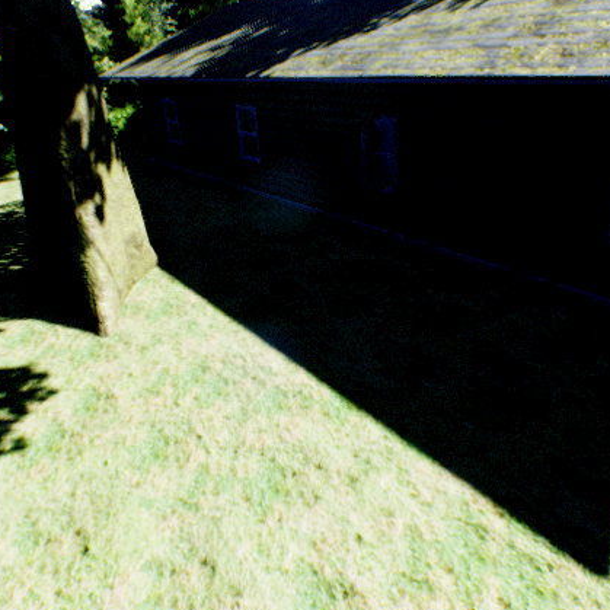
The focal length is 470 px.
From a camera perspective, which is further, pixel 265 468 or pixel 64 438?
pixel 64 438

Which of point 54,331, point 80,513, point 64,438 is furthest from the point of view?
point 54,331

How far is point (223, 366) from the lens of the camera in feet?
22.8

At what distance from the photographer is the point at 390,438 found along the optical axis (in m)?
5.66

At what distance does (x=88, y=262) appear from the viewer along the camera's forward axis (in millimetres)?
7908

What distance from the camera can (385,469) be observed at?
5.30 metres

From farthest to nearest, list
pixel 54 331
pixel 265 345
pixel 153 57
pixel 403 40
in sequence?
pixel 153 57 → pixel 403 40 → pixel 54 331 → pixel 265 345

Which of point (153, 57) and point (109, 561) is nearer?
point (109, 561)

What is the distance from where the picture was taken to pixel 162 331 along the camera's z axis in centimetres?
784

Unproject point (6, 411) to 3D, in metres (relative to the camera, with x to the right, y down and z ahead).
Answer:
(-4.15, 1.46, 6.27)

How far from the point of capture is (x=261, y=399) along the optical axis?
20.7 feet

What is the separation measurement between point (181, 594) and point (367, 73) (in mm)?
7845

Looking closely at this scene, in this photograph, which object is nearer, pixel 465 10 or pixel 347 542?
pixel 347 542

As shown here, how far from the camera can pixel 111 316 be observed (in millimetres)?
7914

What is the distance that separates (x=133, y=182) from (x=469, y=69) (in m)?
13.3

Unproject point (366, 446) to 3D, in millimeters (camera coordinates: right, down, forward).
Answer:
(672, 1605, 5583)

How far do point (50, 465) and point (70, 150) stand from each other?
200 inches

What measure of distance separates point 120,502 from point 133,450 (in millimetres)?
714

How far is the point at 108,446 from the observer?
18.7 feet

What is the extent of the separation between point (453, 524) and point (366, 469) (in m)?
0.99

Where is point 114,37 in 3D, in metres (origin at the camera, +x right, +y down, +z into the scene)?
(-10.11, -14.15, 22.86)

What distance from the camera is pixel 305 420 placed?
19.6ft

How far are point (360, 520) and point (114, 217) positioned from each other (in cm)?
671
